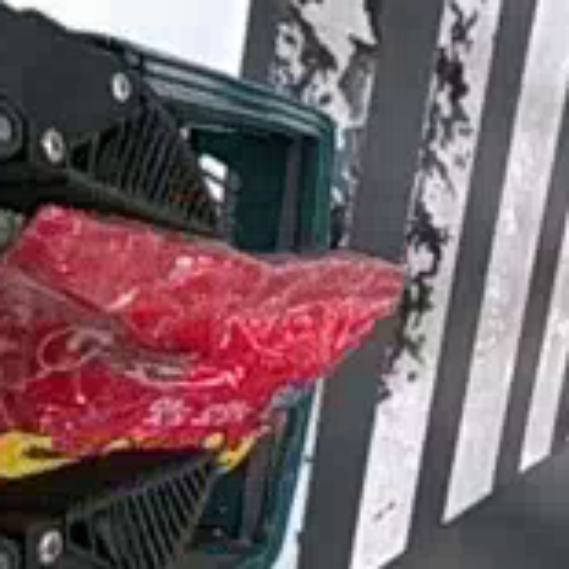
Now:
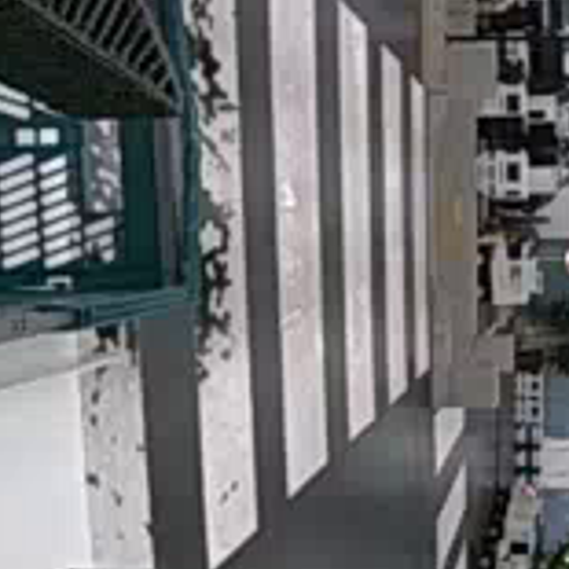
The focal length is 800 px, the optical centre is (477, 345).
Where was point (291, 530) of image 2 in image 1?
[438, 555]
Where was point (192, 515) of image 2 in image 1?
[344, 530]
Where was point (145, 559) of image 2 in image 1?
[288, 567]
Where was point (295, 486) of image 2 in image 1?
[452, 512]
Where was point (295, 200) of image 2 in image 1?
[516, 228]
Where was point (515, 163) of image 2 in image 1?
out of view
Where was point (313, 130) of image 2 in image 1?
[549, 160]
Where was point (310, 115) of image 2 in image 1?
[549, 145]
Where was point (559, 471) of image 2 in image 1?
out of view
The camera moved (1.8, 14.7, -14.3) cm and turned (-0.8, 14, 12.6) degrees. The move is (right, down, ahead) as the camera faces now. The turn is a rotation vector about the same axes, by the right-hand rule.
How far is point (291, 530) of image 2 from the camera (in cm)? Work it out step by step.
Match in image 1: (438, 555)
Lens distortion: small
Corrected for the turn = (438, 555) rotated by (0.8, -14, -12.6) degrees = (286, 576)
Disparity in y = 576 - 530 = 46 px
Pixels from centre = 576 - 345 = 231 px
Depth = (focal length * move down - pixels from centre * move ahead) / disparity = (800 * 14.7 - 231 * (-14.3)) / 46 = (11760 - (-3303.3)) / 46 = 15063.3 / 46 = 327.5 cm
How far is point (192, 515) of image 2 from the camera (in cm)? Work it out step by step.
Match in image 1: (344, 530)
Lens distortion: small
Corrected for the turn = (344, 530) rotated by (0.8, -14, -12.6) degrees = (180, 579)
Disparity in y = 579 - 515 = 64 px
Pixels from centre = 579 - 345 = 234 px
Depth = (focal length * move down - pixels from centre * move ahead) / disparity = (800 * 14.7 - 234 * (-14.3)) / 64 = (11760 - (-3346.2)) / 64 = 15106.2 / 64 = 236.0 cm
